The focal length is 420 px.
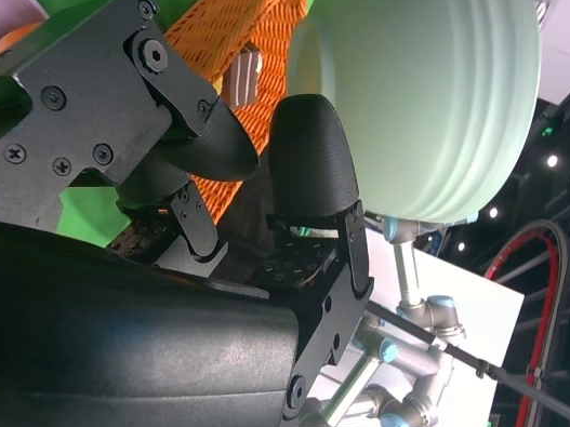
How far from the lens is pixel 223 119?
9.8 centimetres

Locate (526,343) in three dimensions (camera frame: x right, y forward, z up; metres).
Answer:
(2.589, 4.363, -1.396)

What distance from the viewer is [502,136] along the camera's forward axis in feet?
0.74

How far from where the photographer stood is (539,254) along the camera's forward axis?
474.1cm

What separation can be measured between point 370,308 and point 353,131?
29.61 inches

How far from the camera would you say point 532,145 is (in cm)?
523.5

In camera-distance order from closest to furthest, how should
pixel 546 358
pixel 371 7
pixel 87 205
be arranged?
pixel 371 7, pixel 87 205, pixel 546 358

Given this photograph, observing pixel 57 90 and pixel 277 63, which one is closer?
pixel 57 90

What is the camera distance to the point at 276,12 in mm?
490

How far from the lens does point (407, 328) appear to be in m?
0.93

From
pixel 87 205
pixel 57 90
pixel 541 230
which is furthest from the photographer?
pixel 541 230

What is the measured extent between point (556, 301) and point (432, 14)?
4686 millimetres

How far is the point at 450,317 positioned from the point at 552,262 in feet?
10.96

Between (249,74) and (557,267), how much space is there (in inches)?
189.54

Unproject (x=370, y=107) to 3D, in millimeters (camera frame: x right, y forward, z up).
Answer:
(47, 231, 59)

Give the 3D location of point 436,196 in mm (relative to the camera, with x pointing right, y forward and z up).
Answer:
(93, 254, 11)

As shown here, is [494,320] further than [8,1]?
Yes

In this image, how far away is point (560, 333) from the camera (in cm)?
389.4

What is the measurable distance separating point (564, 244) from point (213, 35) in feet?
15.85

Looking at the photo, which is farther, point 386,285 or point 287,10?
point 386,285

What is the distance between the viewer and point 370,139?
23.9 centimetres

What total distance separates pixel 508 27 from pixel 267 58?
1.262 feet

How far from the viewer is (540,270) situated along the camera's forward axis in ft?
15.37
